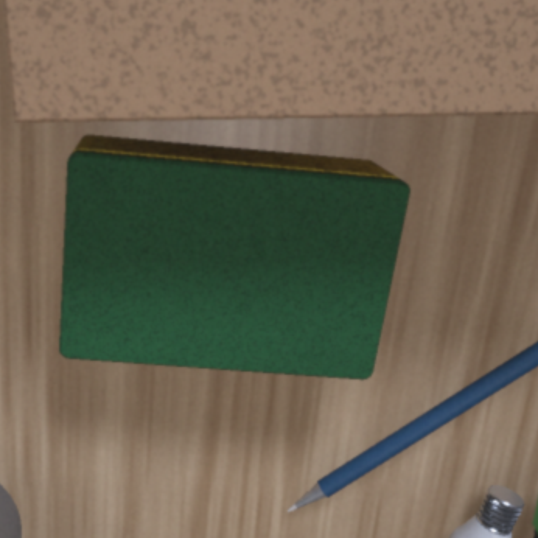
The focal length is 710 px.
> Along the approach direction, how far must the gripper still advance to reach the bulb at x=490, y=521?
Close to 14.3 cm.
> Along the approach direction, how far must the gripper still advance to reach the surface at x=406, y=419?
Close to 15.9 cm.
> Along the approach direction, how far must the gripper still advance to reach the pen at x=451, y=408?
Close to 15.3 cm.
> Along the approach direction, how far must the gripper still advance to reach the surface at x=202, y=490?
Close to 15.7 cm.
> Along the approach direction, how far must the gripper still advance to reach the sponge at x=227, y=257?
Close to 12.1 cm.
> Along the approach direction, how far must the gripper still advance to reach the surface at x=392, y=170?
Close to 16.1 cm.
